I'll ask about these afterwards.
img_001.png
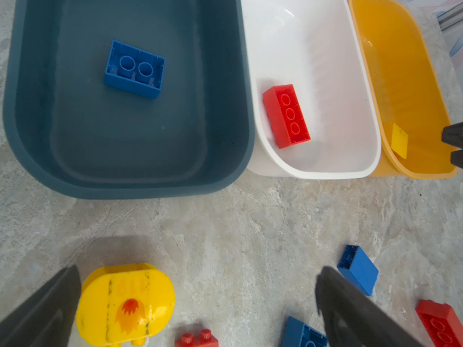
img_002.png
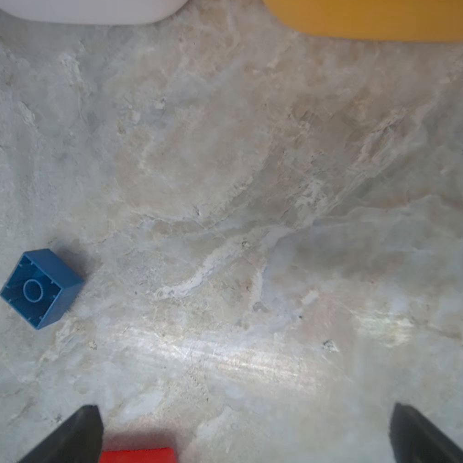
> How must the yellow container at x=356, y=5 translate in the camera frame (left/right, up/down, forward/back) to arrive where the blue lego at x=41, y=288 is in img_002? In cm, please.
Left: 16.4 cm; down: 11.1 cm; forward: 6.2 cm.
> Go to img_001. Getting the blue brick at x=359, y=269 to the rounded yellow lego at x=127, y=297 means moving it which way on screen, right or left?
Left.
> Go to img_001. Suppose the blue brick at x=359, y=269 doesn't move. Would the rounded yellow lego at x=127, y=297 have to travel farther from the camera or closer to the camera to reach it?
Farther.
